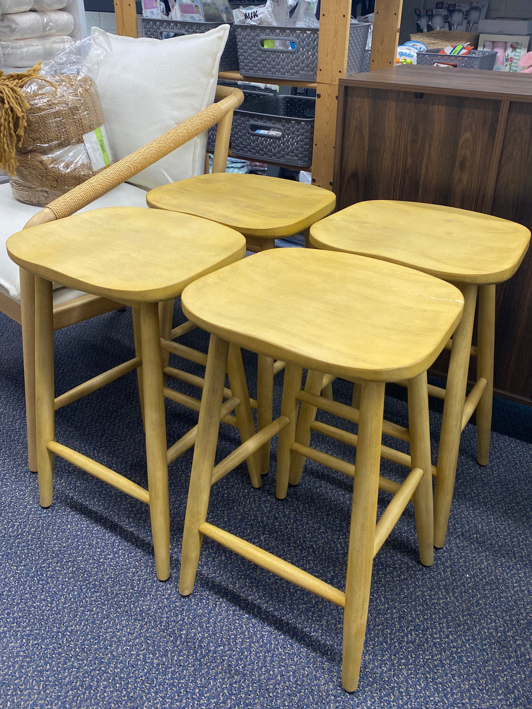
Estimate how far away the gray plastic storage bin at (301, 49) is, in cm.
170.6
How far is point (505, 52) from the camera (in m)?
2.72
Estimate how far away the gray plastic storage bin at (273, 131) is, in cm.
183.4
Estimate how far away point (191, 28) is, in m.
1.91
